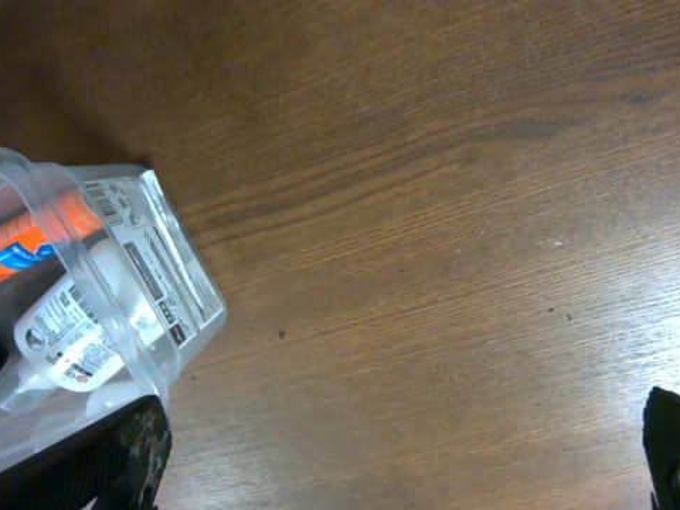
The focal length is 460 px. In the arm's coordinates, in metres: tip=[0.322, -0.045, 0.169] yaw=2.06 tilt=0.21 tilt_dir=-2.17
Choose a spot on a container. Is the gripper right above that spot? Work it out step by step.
Container: at (34, 408)
Spot straight below the gripper: (419, 239)
Gap right in the image: about -0.263 m
Gap up in the image: about -0.126 m
Image right, in the arm's axes = (cos(yaw), sin(yaw)) = (cos(2.06), sin(2.06)) = (-0.470, 0.883)
Image up, in the arm's axes = (-sin(yaw), cos(yaw)) = (-0.883, -0.470)
Move = gap right * image right + gap up * image up = -0.263 * (-0.470, 0.883) + (-0.126) * (-0.883, -0.470) = (0.235, -0.173) m
Goal = tip + move = (0.322, -0.045) + (0.235, -0.173) = (0.557, -0.218) m
Length of the move = sqrt(0.235^2 + (-0.173)^2) = 0.292 m
Lined up (within 0.02 m)? 0.292 >= 0.02, so no
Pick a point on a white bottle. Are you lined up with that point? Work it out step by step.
White bottle: at (72, 360)
Spot straight below the gripper: (419, 239)
Gap right in the image: about -0.204 m
Gap up in the image: about -0.073 m
Image right, in the arm's axes = (cos(yaw), sin(yaw)) = (cos(2.06), sin(2.06)) = (-0.470, 0.883)
Image up, in the arm's axes = (-sin(yaw), cos(yaw)) = (-0.883, -0.470)
Move = gap right * image right + gap up * image up = -0.204 * (-0.470, 0.883) + (-0.073) * (-0.883, -0.470) = (0.160, -0.146) m
Goal = tip + move = (0.322, -0.045) + (0.160, -0.146) = (0.482, -0.191) m
Length of the move = sqrt(0.160^2 + (-0.146)^2) = 0.217 m
Lined up (within 0.02 m)? 0.217 >= 0.02, so no
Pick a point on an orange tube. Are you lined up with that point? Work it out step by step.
Orange tube: at (13, 247)
Spot straight below the gripper: (419, 239)
Gap right in the image: about -0.231 m
Gap up in the image: about -0.004 m
Image right, in the arm's axes = (cos(yaw), sin(yaw)) = (cos(2.06), sin(2.06)) = (-0.470, 0.883)
Image up, in the arm's axes = (-sin(yaw), cos(yaw)) = (-0.883, -0.470)
Move = gap right * image right + gap up * image up = -0.231 * (-0.470, 0.883) + (-0.004) * (-0.883, -0.470) = (0.112, -0.202) m
Goal = tip + move = (0.322, -0.045) + (0.112, -0.202) = (0.434, -0.247) m
Length of the move = sqrt(0.112^2 + (-0.202)^2) = 0.231 m
Lined up (within 0.02 m)? 0.231 >= 0.02, so no
